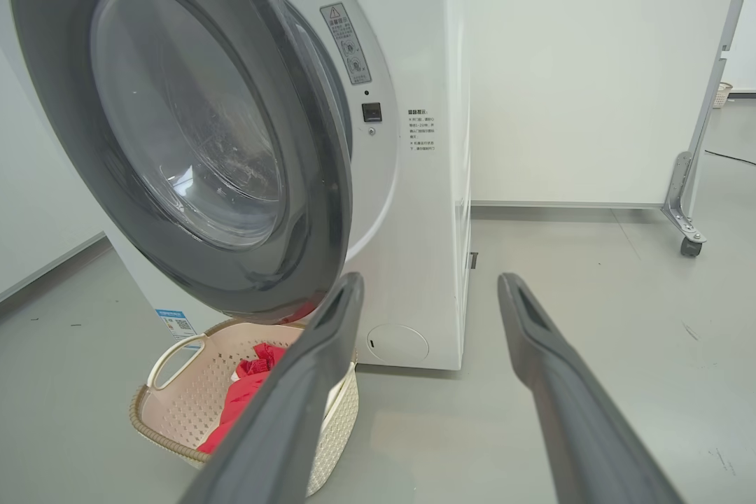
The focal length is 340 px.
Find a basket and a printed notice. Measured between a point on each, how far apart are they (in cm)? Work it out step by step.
Basket: pixel (176, 407), depth ≈ 49.1 cm
Printed notice: pixel (421, 121), depth ≈ 36.2 cm
Difference in the image plane ≈ 50.3 cm
Depth difference = 49.1 - 36.2 = 12.9 cm
Total distance = sqrt(difference in the image plane^2 + depth difference^2) = sqrt(50.3^2 + 12.9^2) = 51.9 cm
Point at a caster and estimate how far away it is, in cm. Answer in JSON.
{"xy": [692, 247], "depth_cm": 82.5}
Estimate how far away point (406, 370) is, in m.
0.635
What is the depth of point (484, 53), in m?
0.807
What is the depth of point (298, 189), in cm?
29.8
